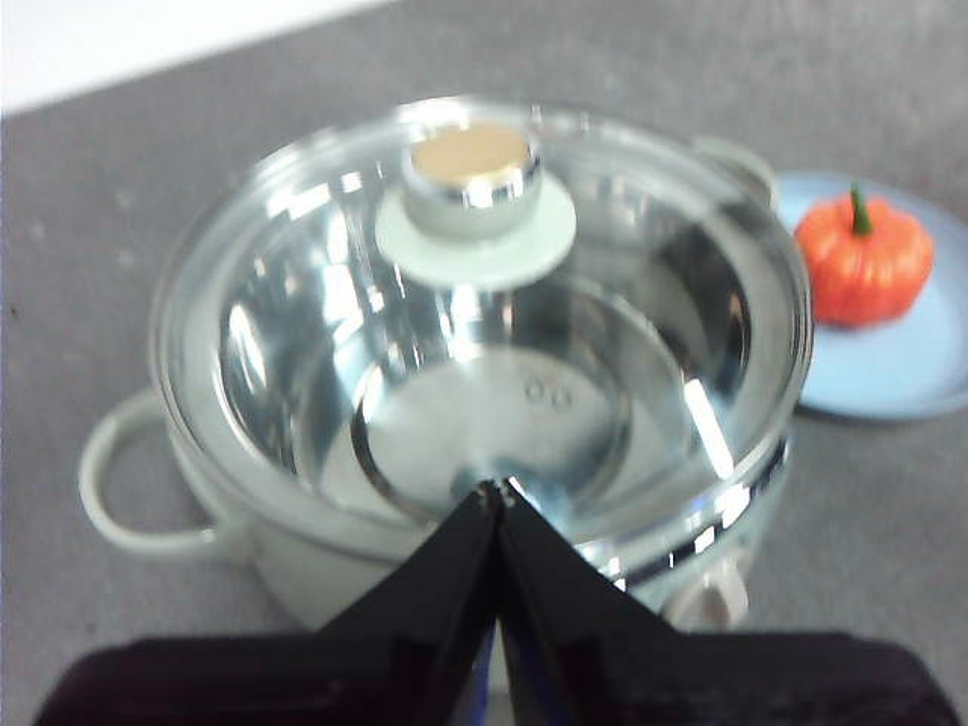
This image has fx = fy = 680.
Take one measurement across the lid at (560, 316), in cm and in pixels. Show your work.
Real size: about 23.6 cm
Opposite edges: (151, 353), (806, 294)
Apparent size = sqrt((806 - 151)^2 + (353 - 294)^2) = 658 px
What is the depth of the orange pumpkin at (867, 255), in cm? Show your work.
Real size: about 7.8 cm
Opposite edges: (851, 187), (883, 320)
Apparent size = sqrt((883 - 851)^2 + (320 - 187)^2) = 137 px
Distance from the camera = focal length * real size / apparent size = 680 * 7.8 / 137 = 38.7 cm
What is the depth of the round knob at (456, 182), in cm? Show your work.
Real size: about 4.3 cm
Opposite edges: (406, 186), (539, 178)
Apparent size = sqrt((539 - 406)^2 + (186 - 178)^2) = 133 px
Distance from the camera = focal length * real size / apparent size = 680 * 4.3 / 133 = 22.0 cm
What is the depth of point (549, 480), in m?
0.33
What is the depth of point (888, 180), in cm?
50.4
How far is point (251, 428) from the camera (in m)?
0.24
